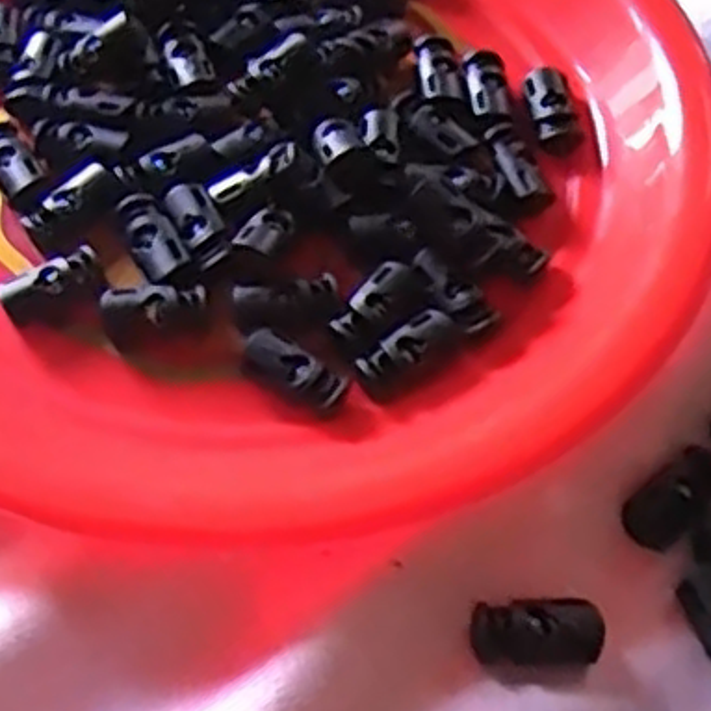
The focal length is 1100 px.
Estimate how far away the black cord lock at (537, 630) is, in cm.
24.2
